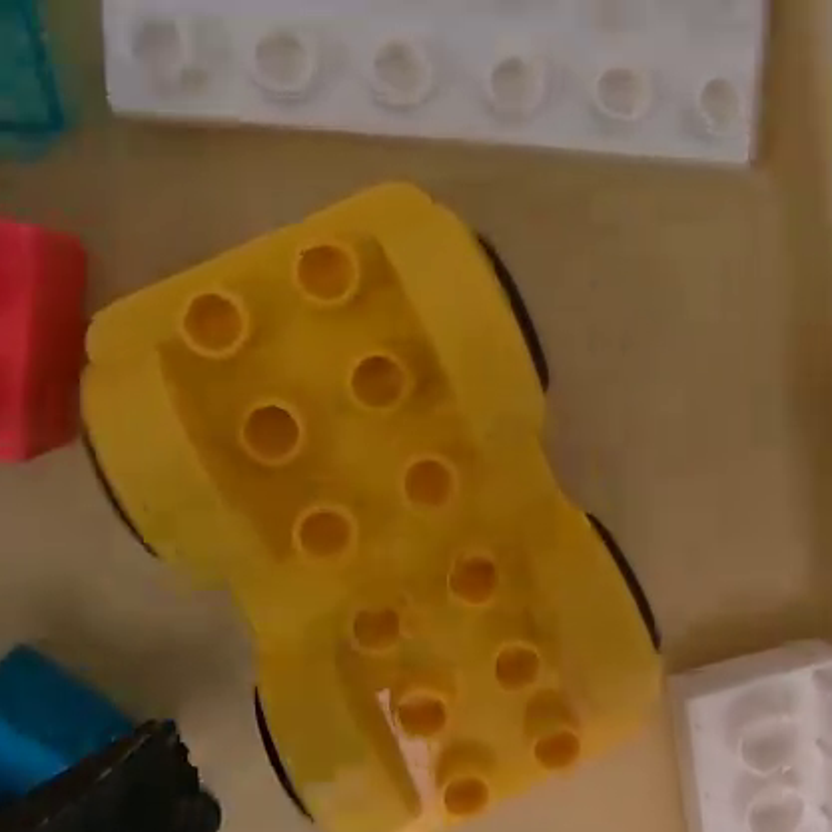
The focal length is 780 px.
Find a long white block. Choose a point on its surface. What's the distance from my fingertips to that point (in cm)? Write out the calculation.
Where the fingertips would meet: at (515, 769), depth ≈ 9.5 cm
Long white block: at (435, 70), depth ≈ 11.5 cm
Forward = object depth − fingertip depth = 11.5 − 9.5 = 2.0 cm
Right of the fingertips ≈ -1.2 cm
Down from the fingertips ≈ -9.6 cm
Distance = √(forward² + right² + down²) = √(2.0² + (-1.2)² + (-9.6)²) = 9.9 cm
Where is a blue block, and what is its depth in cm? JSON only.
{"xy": [24, 737], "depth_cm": 11.5}
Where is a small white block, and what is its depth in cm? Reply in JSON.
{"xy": [773, 797], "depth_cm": 15.2}
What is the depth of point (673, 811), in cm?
16.1
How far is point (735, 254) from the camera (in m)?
0.138
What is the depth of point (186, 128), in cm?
11.8
